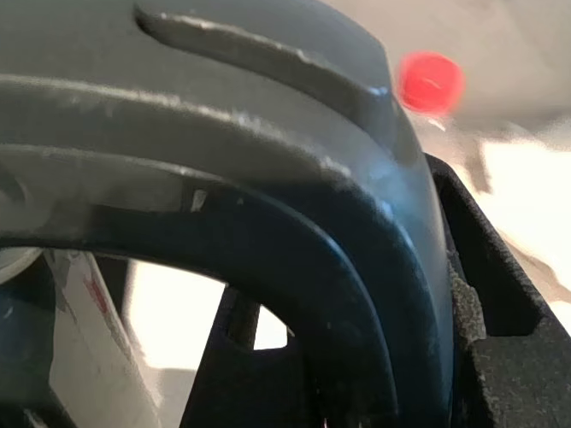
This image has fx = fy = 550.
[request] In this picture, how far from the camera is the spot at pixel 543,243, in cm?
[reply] 40.8 cm
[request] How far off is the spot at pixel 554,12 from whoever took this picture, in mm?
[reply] 389 mm
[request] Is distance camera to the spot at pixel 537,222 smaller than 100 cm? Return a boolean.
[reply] True
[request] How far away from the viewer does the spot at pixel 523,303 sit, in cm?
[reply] 8.3 cm
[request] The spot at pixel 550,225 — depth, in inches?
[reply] 16.6 in
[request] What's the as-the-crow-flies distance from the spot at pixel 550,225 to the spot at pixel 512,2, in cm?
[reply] 17.2 cm
